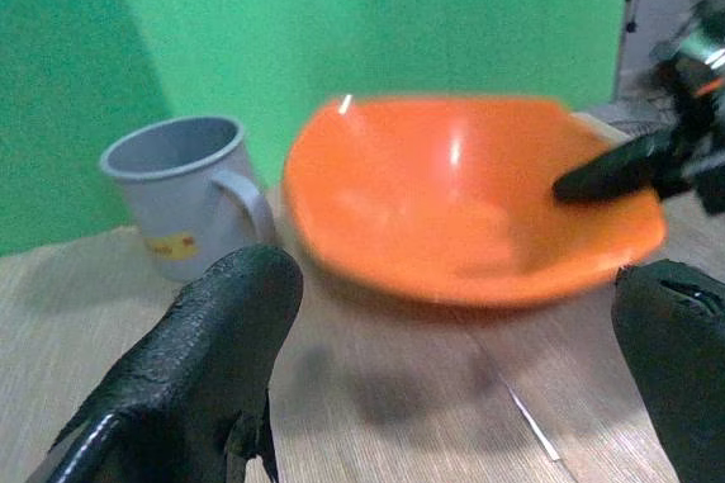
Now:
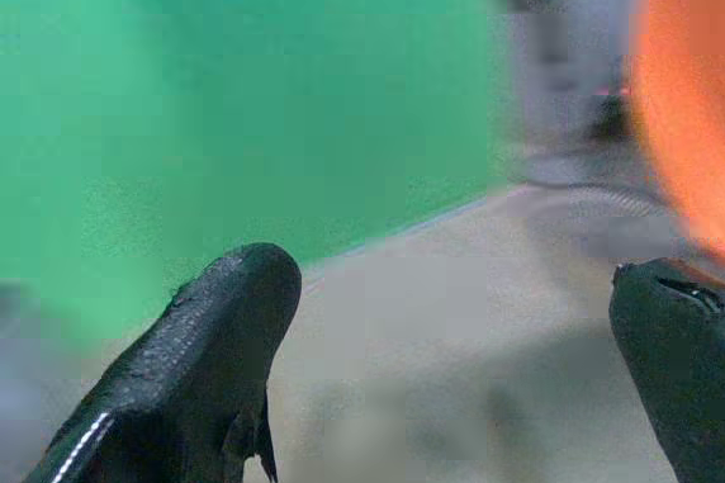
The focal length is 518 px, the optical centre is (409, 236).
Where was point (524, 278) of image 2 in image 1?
hidden
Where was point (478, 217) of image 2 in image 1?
[572, 105]
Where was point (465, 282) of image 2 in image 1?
hidden
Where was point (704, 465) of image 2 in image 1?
on the gripper
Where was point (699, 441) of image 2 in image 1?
on the gripper
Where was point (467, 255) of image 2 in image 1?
hidden
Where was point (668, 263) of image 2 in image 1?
on the gripper
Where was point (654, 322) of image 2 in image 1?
on the gripper
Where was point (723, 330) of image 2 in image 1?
on the gripper
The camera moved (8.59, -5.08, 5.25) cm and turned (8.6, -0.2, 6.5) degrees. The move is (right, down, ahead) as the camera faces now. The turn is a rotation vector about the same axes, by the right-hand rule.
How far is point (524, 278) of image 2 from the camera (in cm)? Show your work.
In image 1: hidden, so can't triangulate
Depth ~ 36.6 cm
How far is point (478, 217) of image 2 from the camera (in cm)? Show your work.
In image 1: (572, 105)
Lens distortion: small
Without the rotation = (572, 105) rotated by (-8.6, 0.2, -6.5) degrees = (558, 168)
Shift in x = 558 - 478 = 80 px
Pixels from centre = 558 - 409 = 149 px
Depth = (focal length * move right - pixels from centre * move ahead) / shift = (518 * 8.59 - 149 * 5.25) / 80 = (4449.62 - 782.25) / 80 = 3667.37 / 80 = 45.8 cm
